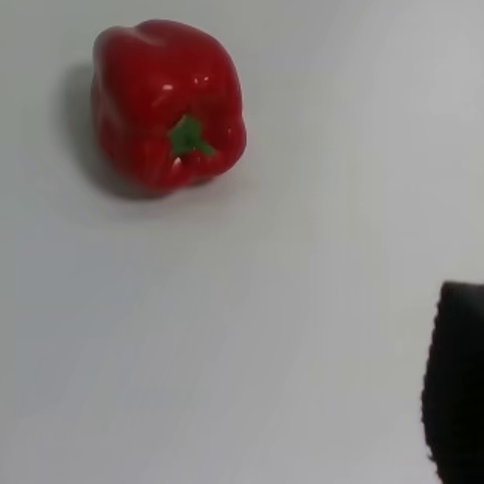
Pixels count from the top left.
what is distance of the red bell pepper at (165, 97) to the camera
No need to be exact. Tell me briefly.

The depth of the red bell pepper at (165, 97) is 43 centimeters.

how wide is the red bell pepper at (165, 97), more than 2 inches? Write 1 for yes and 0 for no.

1

